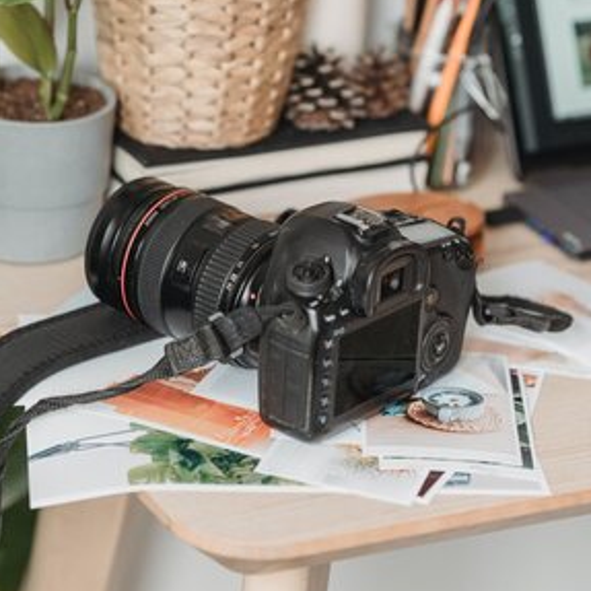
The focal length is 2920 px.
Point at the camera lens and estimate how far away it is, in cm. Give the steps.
Pixel: (176, 256)
Opposite edges: (87, 248), (266, 262)
Size in the image = √((266 - 87)² + (262 - 248)²) = 180 px
Real size ≈ 11.5 cm
Distance from the camera = focal length · real size / size in the image = 2920 · 11.5 / 180 = 186.6 cm
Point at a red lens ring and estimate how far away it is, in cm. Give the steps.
Pixel: (134, 237)
Opposite edges: (124, 309), (178, 188)
Size in the image = √((178 - 124)² + (309 - 188)²) = 133 px
Real size ≈ 8.6 cm
Distance from the camera = focal length · real size / size in the image = 2920 · 8.6 / 133 = 188.8 cm
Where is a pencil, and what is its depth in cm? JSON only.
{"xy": [464, 23], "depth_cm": 216.3}
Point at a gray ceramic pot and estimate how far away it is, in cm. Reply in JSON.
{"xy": [27, 178], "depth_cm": 199.4}
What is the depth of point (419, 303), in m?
1.821
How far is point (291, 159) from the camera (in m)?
2.103
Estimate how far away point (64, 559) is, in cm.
215.0
